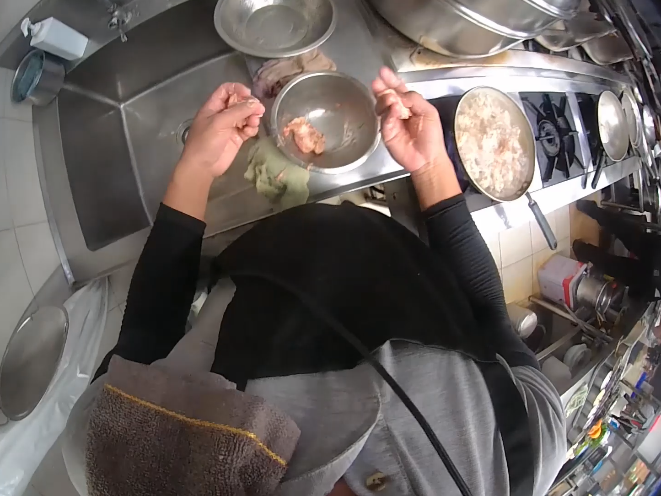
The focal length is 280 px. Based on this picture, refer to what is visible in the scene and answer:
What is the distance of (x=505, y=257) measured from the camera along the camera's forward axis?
151.3 centimetres

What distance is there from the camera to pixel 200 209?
349mm

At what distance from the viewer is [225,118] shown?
1.009 feet

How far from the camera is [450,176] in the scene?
1.176ft

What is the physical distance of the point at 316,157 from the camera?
514mm

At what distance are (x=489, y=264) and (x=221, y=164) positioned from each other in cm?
39.6

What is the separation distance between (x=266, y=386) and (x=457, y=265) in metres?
0.271

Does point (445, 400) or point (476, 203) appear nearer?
point (445, 400)

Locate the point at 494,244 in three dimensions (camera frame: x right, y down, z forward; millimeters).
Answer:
(1004, -24, 1500)

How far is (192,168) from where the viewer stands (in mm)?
313

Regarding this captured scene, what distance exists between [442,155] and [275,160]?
0.271 meters

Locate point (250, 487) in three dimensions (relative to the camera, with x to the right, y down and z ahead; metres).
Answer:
(-0.037, 0.125, 0.103)

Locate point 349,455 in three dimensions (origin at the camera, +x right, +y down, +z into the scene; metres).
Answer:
(0.015, 0.118, 0.129)

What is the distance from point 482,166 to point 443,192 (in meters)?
0.323

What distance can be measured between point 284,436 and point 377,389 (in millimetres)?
72

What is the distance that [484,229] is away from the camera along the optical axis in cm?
152.5

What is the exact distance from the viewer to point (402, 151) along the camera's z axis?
355mm

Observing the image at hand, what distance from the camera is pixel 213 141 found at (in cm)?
30.8

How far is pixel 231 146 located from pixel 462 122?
0.514 meters
